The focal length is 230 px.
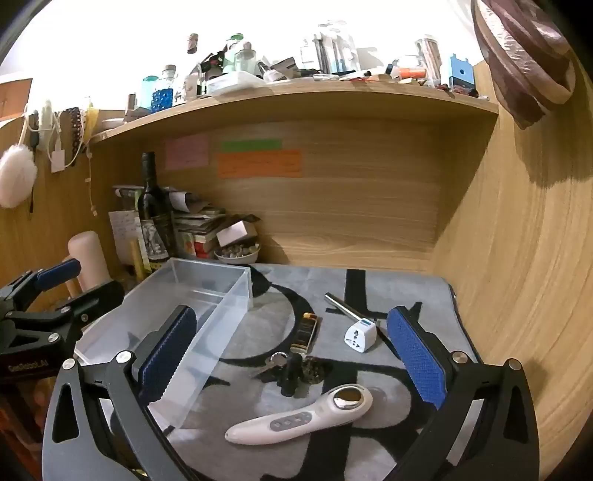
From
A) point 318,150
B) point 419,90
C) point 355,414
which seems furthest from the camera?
point 318,150

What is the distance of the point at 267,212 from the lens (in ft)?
1.783

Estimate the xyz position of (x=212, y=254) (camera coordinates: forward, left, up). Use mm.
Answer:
(509, 181, -21)

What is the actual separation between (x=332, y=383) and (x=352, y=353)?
0.198 ft

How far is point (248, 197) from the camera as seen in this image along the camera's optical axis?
0.539 metres

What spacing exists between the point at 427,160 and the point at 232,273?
1.504 feet

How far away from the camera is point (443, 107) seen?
228 mm

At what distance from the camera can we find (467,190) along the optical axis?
30.5cm

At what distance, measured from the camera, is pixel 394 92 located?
212mm

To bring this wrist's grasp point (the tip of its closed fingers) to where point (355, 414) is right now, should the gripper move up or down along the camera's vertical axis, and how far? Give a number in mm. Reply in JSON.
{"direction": "down", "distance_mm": 129}

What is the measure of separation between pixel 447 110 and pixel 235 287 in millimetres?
411

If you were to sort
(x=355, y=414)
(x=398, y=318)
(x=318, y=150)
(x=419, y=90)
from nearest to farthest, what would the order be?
(x=398, y=318), (x=355, y=414), (x=419, y=90), (x=318, y=150)

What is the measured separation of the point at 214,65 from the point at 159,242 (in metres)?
0.409

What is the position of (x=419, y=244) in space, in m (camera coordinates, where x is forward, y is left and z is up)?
(0.484, -0.306, 0.003)

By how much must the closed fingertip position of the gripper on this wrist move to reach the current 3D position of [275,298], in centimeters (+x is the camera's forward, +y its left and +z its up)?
(28.3, 3.0, -6.0)

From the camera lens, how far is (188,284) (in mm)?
401

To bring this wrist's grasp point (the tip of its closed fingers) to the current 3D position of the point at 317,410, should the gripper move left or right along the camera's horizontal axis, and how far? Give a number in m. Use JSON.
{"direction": "right", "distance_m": 0.026}

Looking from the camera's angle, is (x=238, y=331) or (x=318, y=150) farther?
(x=318, y=150)

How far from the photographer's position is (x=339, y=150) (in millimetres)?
453

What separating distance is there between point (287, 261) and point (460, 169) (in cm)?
45.2

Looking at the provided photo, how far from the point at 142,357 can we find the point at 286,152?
1.601ft

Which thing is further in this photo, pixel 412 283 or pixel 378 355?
pixel 412 283

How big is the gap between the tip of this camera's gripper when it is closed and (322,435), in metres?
0.168

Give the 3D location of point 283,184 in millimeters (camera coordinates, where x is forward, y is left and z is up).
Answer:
(510, 17, 140)

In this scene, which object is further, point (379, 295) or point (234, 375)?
point (379, 295)

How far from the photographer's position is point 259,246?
0.527 m

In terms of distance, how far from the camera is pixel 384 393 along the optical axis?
216 mm
